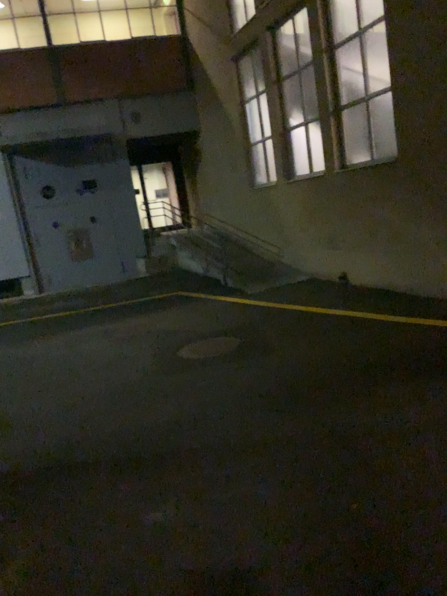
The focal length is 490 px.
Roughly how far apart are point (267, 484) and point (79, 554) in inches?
40.1

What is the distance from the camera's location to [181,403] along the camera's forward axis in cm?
416

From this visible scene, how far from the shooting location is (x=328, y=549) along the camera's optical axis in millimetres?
2141

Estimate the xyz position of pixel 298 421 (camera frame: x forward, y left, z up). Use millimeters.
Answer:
(3436, -525, -902)

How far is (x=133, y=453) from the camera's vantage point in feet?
11.1

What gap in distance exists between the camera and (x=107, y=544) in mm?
2430

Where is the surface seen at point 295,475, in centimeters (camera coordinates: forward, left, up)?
(277, -41, -103)

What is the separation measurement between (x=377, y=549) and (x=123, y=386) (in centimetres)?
320

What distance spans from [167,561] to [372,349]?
9.86 ft

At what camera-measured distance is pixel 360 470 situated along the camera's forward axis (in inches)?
107

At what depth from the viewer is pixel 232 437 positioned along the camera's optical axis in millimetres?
3357

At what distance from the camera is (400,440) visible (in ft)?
9.70

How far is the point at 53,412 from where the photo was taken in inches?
173

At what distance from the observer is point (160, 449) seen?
3369 mm

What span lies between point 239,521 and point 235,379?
6.85ft

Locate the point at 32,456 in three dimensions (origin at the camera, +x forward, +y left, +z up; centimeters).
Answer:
(355, 136, -118)
